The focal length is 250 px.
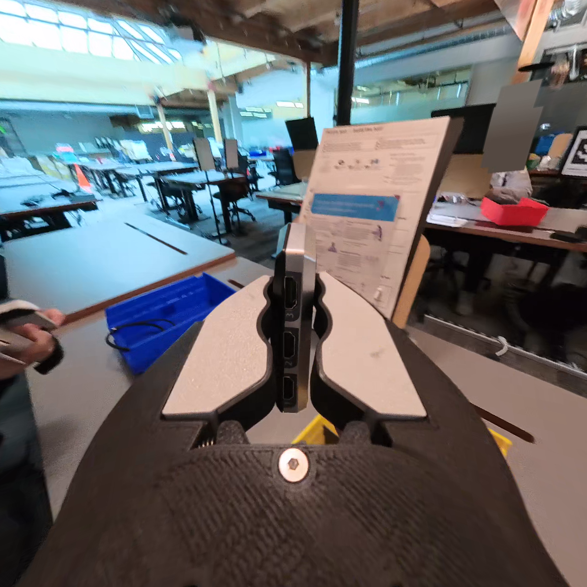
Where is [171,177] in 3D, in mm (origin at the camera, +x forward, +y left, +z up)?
(3614, 1792, 1698)

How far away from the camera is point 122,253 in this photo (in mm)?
1192

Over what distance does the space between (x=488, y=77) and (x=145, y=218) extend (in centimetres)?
687.6

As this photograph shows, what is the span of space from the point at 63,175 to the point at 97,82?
6.331 feet

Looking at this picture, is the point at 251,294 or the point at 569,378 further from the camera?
the point at 569,378

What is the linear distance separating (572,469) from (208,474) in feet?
2.02

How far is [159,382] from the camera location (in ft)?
0.23

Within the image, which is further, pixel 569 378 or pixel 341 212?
pixel 569 378

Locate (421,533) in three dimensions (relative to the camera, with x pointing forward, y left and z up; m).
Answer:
(0.041, -0.022, -0.040)

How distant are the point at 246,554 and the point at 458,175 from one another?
1.76 meters

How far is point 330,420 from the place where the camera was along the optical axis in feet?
0.25

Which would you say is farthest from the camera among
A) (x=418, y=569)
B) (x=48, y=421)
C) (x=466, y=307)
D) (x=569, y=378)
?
(x=466, y=307)

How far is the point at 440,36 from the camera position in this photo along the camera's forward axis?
4993mm

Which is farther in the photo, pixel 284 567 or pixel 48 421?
pixel 48 421

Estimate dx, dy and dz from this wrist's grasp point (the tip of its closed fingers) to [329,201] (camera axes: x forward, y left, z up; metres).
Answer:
(0.455, -0.086, 0.216)

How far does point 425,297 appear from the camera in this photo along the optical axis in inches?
81.37

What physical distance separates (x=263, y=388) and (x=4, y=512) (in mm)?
579

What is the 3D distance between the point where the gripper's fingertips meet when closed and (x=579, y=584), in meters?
0.51

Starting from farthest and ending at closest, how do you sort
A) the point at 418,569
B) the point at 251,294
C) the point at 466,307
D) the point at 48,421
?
the point at 466,307
the point at 48,421
the point at 251,294
the point at 418,569

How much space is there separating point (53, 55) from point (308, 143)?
19.080ft

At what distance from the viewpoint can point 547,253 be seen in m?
1.27

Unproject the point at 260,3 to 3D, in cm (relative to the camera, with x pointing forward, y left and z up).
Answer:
(430.8, 57.5, 507.8)

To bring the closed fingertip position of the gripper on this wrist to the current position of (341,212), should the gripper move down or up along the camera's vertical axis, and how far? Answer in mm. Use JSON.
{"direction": "up", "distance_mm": 182}

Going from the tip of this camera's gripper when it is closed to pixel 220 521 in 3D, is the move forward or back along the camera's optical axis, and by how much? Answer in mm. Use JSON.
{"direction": "back", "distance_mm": 102}

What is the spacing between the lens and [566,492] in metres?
0.36

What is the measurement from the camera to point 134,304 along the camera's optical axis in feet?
2.23

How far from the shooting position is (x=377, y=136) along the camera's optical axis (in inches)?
21.84
